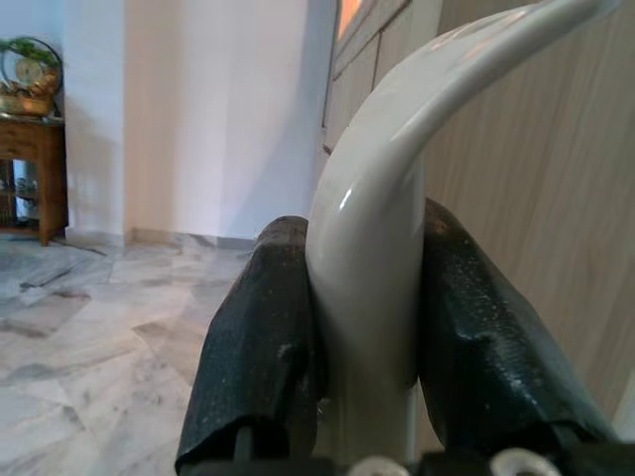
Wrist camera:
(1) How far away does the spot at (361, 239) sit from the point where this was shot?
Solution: Around 6 centimetres.
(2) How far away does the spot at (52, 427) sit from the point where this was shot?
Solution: Around 99 centimetres.
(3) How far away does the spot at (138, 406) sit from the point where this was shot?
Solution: Around 110 centimetres.
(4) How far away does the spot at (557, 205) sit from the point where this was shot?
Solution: Around 55 centimetres.
